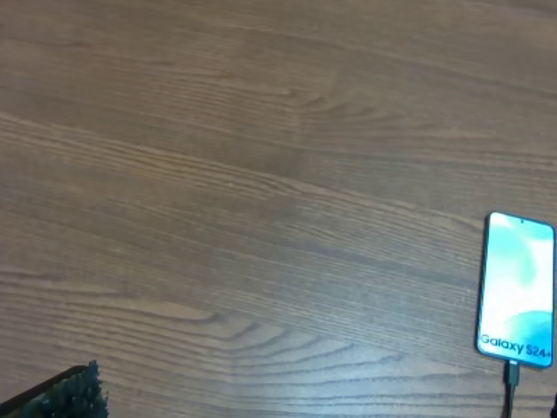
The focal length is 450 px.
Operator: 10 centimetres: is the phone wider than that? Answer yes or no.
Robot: No.
